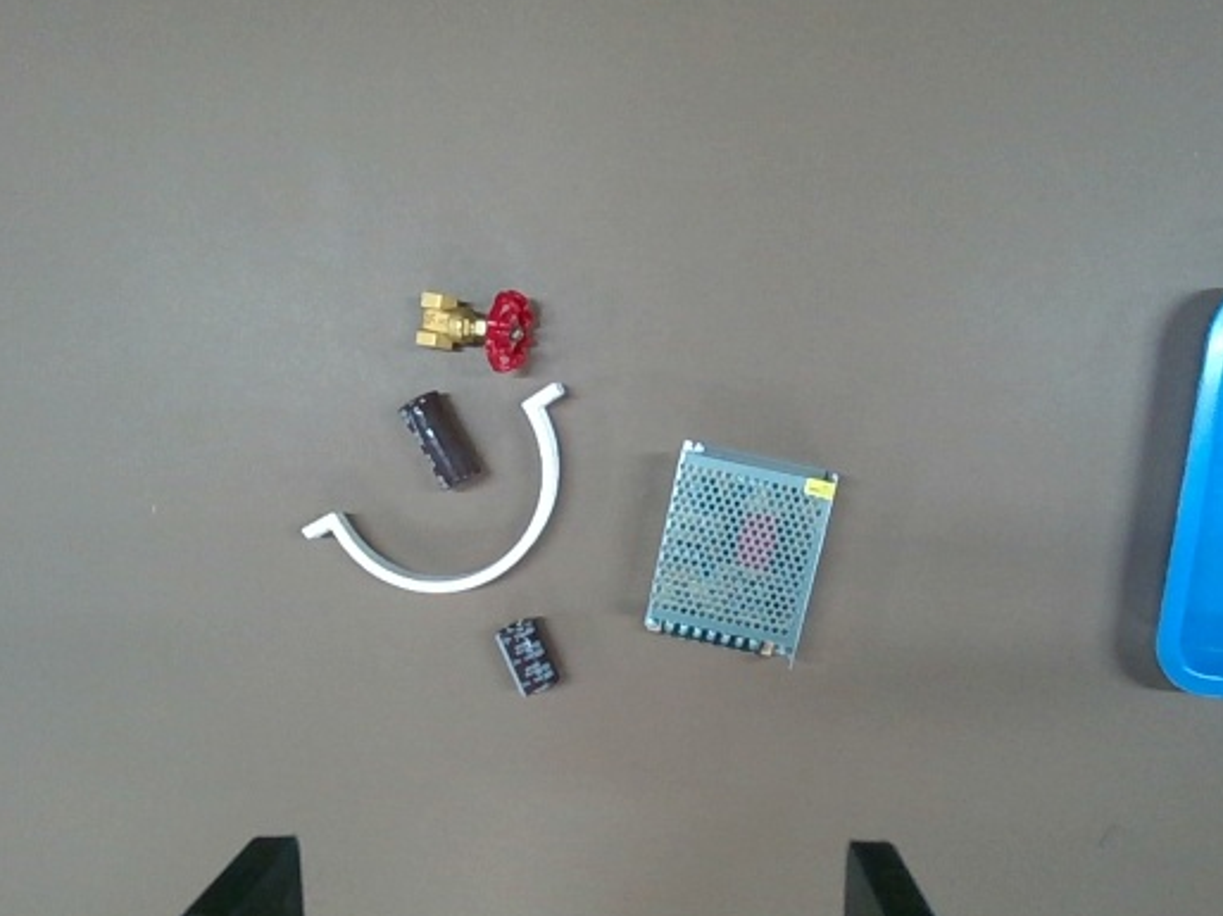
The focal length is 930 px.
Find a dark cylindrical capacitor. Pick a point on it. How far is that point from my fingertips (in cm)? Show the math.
Where the fingertips would meet: pixel (573, 891), depth ≈ 16.4 cm
Dark cylindrical capacitor: pixel (434, 436), depth ≈ 59.7 cm
Ahead = object depth - fingertip depth = 59.7 - 16.4 = 43.3 cm
Right of the fingertips ≈ -11.7 cm
Down from the fingertips ≈ -13.1 cm
Straight-line distance = sqrt(ahead^2 + right^2 + down^2) = sqrt(43.3^2 + (-11.7)^2 + (-13.1)^2) = 46.7 cm
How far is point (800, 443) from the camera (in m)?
0.61
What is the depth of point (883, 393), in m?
0.61
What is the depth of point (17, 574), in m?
0.65
